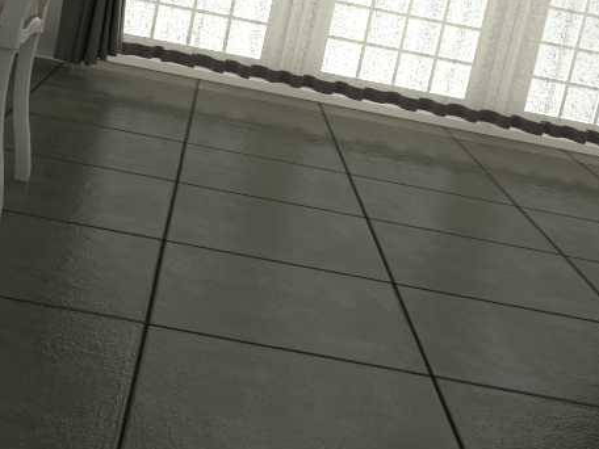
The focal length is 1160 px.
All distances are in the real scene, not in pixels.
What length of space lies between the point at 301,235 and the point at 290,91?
2.41 m

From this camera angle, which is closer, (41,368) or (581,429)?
(41,368)

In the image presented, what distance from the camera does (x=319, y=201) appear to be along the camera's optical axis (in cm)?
362

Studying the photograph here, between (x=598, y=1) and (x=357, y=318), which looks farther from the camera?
(x=598, y=1)

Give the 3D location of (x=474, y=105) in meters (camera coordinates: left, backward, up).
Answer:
(-0.79, -5.23, 0.54)

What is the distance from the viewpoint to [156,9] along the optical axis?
507 cm

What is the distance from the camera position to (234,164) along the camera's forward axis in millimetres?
3870

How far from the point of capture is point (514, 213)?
4046mm

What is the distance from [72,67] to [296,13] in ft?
3.37

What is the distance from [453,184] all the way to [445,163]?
39cm

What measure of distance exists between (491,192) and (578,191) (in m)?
0.56

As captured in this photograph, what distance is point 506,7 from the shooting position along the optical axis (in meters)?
5.18

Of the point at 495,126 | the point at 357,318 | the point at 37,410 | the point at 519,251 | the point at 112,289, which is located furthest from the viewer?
the point at 495,126

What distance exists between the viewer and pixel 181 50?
5.13 meters

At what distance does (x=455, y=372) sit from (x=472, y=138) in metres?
3.11

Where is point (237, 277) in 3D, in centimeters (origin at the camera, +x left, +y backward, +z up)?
(15, -273, -12)

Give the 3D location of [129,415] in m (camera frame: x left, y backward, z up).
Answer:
(0.28, -1.93, -0.31)

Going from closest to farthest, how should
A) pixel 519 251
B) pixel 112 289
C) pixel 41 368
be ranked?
1. pixel 41 368
2. pixel 112 289
3. pixel 519 251

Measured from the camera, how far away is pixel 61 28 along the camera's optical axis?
195 inches

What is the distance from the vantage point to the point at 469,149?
5.14 metres

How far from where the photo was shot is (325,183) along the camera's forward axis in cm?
389

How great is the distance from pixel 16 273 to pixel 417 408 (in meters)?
0.88

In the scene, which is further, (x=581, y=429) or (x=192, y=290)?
(x=192, y=290)
